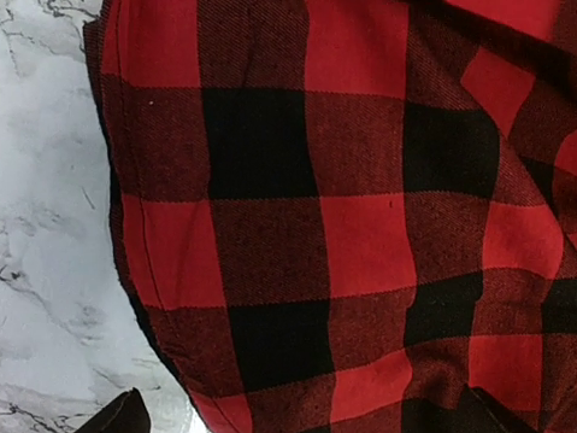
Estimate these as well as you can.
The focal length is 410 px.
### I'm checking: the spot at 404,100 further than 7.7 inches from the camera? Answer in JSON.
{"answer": false}

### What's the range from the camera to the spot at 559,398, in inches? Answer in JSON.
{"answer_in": 6.3}

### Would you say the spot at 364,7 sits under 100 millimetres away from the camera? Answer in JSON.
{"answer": false}

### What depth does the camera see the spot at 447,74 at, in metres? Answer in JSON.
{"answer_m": 0.143}

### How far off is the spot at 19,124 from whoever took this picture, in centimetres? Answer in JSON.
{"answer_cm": 12.3}

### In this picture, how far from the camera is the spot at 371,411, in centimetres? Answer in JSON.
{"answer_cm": 17.7}

